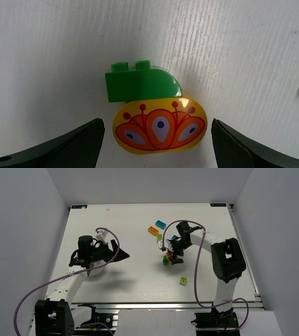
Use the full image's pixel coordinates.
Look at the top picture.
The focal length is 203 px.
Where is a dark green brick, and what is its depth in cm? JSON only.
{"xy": [142, 80], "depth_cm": 12.8}
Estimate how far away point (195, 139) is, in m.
0.14
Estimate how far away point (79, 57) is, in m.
0.15
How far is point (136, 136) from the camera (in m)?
0.14
